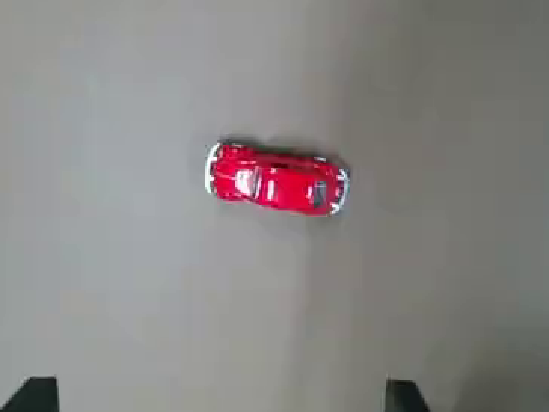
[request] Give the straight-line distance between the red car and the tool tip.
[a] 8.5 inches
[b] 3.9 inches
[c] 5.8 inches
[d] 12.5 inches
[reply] d
